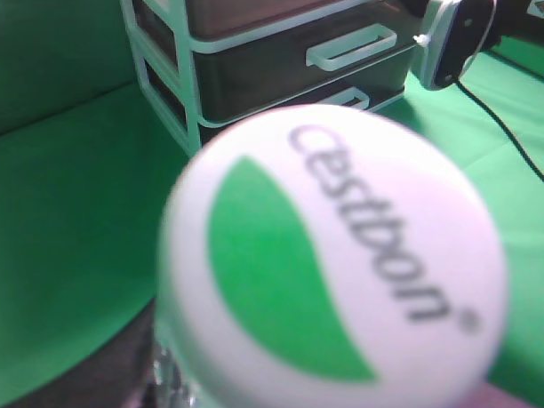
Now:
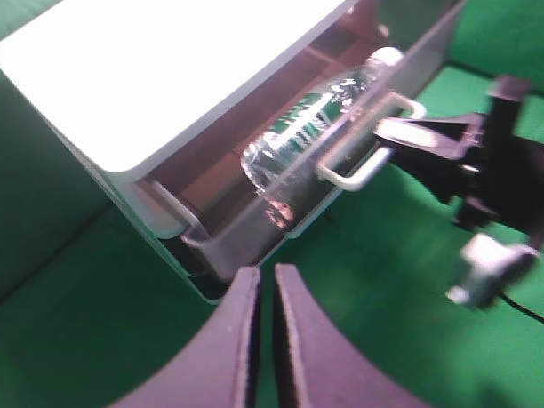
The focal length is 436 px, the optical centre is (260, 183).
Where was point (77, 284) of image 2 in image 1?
[81, 140]
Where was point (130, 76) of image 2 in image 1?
out of view
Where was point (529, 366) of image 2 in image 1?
[521, 298]
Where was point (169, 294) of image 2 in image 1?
[171, 168]
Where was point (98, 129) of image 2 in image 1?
out of view
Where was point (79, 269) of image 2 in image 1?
[86, 129]
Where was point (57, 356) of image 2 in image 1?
[43, 194]
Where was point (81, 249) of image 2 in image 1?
[92, 113]
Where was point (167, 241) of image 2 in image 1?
[203, 60]
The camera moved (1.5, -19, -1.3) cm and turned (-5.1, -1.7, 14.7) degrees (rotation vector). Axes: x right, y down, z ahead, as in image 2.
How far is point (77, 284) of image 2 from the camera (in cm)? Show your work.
In image 1: (81, 140)
Lens distortion: small
Corrected for the turn = (81, 140) rotated by (5.1, 1.7, -14.7) degrees = (85, 147)
Parallax in y = 147 - 284 = -137 px
Pixels from centre = 147 - 183 = -36 px
Depth = (focal length * move down - pixels from centre * move ahead) / parallax = (436 * (-19) - (-36) * (-1.3)) / (-137) = (-8284 - 46.8) / (-137) = -8330.8 / (-137) = 60.8 cm
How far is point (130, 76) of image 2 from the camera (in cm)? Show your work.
In image 1: out of view, so can't triangulate
Estimated depth ~ 37.7 cm
